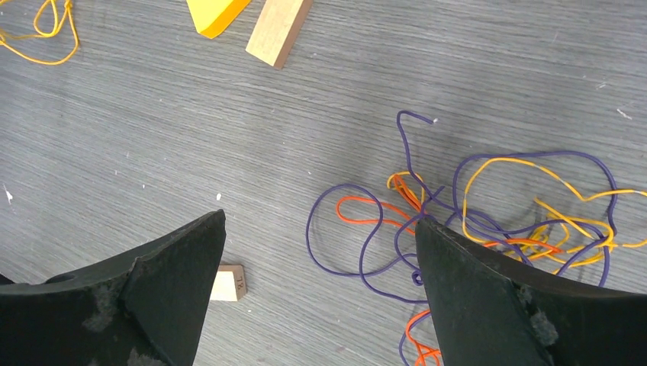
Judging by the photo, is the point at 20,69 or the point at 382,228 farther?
the point at 20,69

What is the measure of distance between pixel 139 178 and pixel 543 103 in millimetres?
313

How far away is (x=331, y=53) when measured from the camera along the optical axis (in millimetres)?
223

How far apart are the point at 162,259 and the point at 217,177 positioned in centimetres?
17.8

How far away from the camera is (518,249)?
0.192 meters

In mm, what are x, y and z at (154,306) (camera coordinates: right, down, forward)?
(-46, 33, 89)

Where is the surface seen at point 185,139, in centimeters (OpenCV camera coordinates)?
(-11.5, -3.7, 27.1)

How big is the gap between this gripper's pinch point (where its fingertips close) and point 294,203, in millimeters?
98

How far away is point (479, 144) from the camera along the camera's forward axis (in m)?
0.199

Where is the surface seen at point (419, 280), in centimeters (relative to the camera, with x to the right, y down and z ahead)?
(6.0, 6.1, 21.0)

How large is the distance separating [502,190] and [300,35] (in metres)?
0.166

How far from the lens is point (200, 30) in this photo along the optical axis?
0.778ft

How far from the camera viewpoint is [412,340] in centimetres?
21.0

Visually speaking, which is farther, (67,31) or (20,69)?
(20,69)

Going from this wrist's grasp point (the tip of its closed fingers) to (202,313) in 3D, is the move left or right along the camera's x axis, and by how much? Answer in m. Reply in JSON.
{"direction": "left", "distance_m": 0.043}

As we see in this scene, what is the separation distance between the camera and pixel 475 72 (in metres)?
0.195

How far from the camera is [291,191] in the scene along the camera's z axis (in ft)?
0.804

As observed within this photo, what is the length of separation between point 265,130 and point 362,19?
102 millimetres

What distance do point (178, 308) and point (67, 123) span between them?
0.310 m

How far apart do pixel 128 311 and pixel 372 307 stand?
186mm

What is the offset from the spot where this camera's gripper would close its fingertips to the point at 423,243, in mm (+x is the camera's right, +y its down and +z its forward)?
(44, 8, -10)

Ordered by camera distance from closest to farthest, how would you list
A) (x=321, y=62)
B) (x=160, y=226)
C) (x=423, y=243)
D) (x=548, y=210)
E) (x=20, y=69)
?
(x=423, y=243) < (x=548, y=210) < (x=321, y=62) < (x=160, y=226) < (x=20, y=69)

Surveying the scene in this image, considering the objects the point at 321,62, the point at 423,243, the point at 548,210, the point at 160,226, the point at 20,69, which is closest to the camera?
the point at 423,243

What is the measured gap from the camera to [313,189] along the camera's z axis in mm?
239

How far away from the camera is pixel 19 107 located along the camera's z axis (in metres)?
0.337

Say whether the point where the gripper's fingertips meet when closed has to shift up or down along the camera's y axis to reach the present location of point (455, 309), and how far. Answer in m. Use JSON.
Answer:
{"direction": "down", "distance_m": 0.023}

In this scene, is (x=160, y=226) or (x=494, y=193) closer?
(x=494, y=193)
